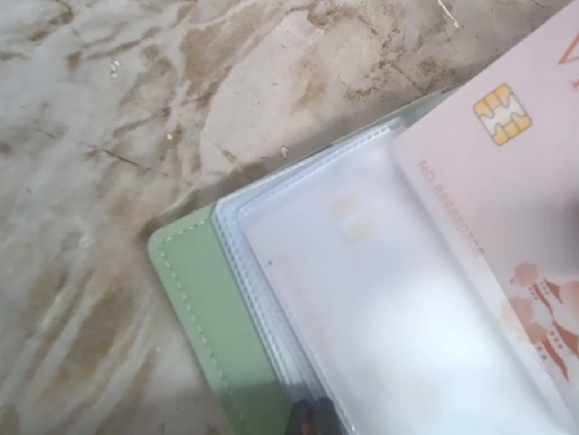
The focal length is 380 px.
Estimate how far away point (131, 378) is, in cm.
9.4
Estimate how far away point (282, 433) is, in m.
0.096
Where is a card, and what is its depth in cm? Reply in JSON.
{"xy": [553, 147], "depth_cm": 9.5}
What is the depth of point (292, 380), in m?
0.099
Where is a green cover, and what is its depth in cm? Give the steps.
Pixel: (185, 249)
Endpoints: (200, 363), (260, 339)
Size in pixels = √((260 − 200)² + (363 − 339)²) = 65 px
Actual size ≈ 1.6 cm
Distance = focal length × actual size ÷ size in pixels = 380 × 1.6 ÷ 65 = 9.4 cm
